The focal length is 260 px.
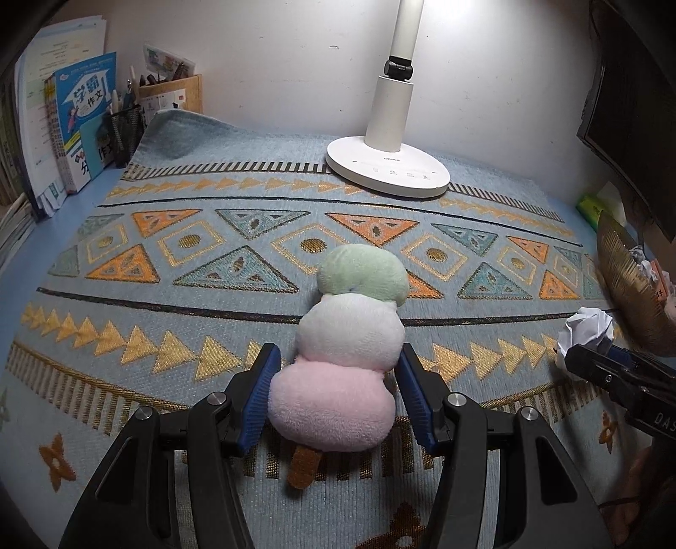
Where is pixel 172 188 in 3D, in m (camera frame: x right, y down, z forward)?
(-0.178, -0.102, 0.230)

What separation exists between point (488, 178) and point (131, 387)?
0.501 meters

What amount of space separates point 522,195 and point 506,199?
0.080m

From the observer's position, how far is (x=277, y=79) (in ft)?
0.919

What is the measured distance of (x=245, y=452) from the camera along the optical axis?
0.064 m

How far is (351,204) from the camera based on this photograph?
0.761ft

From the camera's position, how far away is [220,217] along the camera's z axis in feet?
0.658

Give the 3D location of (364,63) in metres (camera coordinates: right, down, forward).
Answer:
(0.041, -0.306, 0.265)

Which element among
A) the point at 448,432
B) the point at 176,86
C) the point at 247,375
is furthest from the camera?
the point at 176,86

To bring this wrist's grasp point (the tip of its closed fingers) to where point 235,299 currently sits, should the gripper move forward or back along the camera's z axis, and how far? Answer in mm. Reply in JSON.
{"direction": "forward", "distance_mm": 19}

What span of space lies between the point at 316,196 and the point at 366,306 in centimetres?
15.6

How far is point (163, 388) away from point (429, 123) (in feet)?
1.462

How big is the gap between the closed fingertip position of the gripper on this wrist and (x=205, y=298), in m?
0.085

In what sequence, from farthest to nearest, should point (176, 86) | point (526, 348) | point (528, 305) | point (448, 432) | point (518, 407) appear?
point (176, 86) → point (528, 305) → point (526, 348) → point (518, 407) → point (448, 432)

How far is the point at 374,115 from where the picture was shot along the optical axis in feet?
0.898

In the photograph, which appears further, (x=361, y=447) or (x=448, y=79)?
(x=448, y=79)

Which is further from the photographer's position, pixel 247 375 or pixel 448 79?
pixel 448 79

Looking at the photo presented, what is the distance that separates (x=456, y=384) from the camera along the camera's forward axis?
12.7 centimetres

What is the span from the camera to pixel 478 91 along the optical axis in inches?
10.95

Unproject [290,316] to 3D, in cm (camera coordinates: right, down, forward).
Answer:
(-2.6, 2.0, 14.6)

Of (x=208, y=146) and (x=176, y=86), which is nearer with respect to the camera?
(x=176, y=86)

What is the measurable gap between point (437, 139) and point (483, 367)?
36.1 cm

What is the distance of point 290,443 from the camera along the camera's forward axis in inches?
3.96

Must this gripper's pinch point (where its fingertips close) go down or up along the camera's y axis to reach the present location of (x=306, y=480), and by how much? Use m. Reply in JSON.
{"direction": "down", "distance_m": 0.042}

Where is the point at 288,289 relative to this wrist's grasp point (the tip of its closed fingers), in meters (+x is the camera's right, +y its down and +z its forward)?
(-0.029, -0.030, 0.029)

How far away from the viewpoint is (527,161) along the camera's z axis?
354mm

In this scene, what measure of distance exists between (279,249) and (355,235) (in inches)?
2.42
